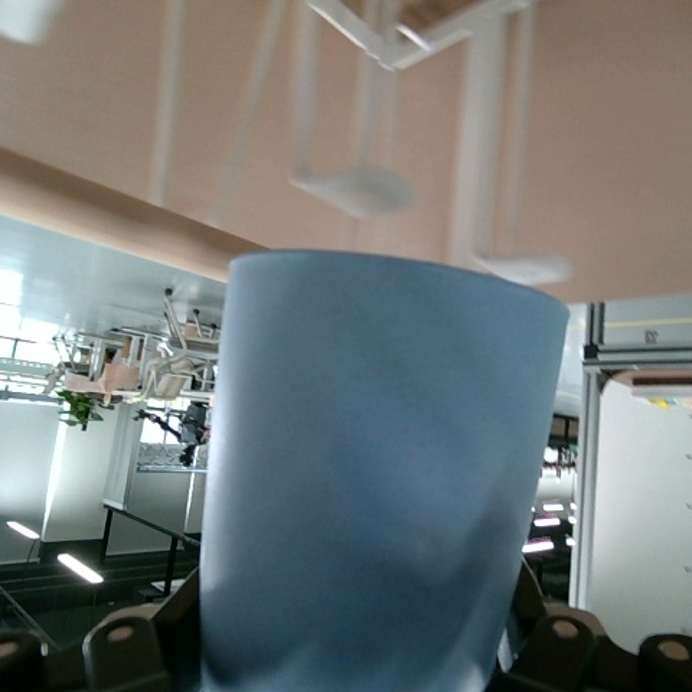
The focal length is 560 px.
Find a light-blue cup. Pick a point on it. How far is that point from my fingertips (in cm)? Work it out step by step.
Where the fingertips would meet: at (367, 563), depth ≈ 16.4 cm
Light-blue cup: at (387, 392), depth ≈ 9.0 cm
Forward = object depth - fingertip depth = 9.0 - 16.4 = -7.4 cm
Right of the fingertips ≈ 0.8 cm
Down from the fingertips ≈ -5.6 cm
Distance = √(forward² + right² + down²) = √((-7.4)² + 0.8² + (-5.6)²) = 9.3 cm
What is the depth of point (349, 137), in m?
0.396
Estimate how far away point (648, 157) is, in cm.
39.3
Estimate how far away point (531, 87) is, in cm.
32.8
